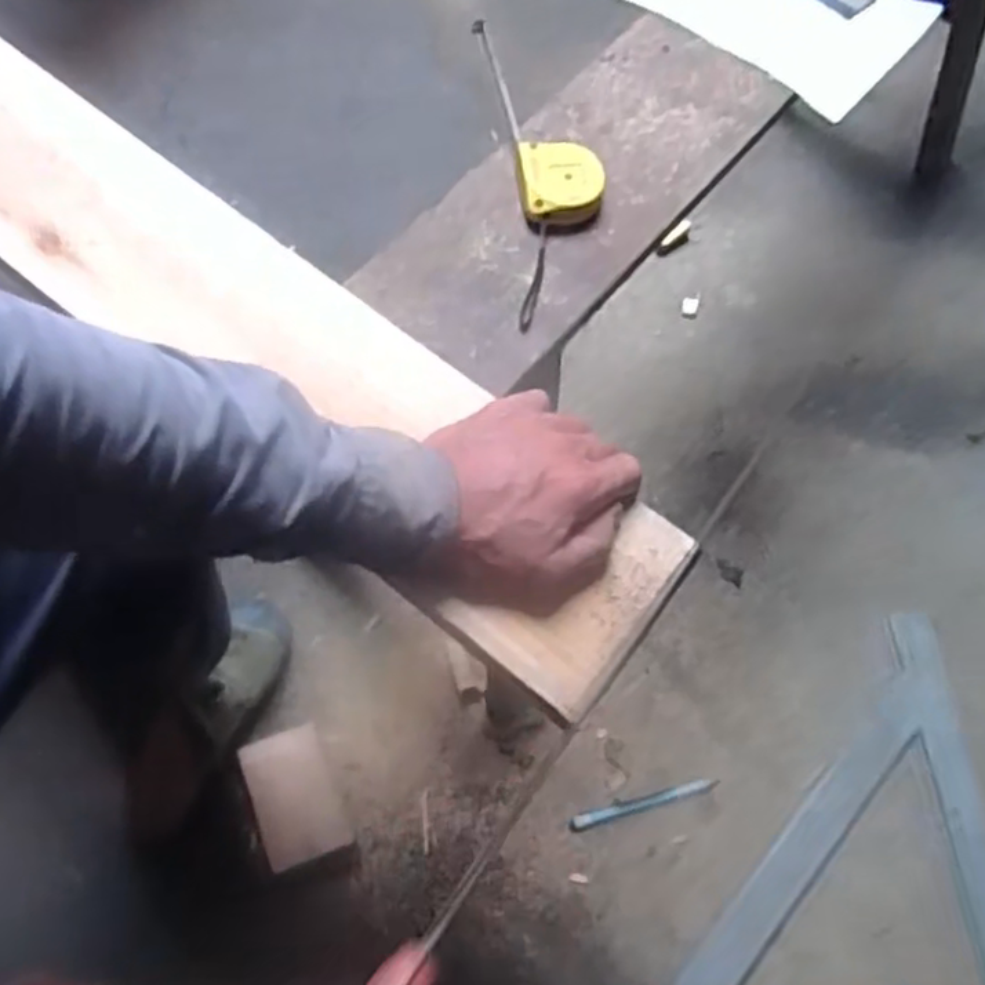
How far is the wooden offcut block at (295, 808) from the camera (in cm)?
89.2
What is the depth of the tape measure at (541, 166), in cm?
61.9
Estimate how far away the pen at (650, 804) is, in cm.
89.5
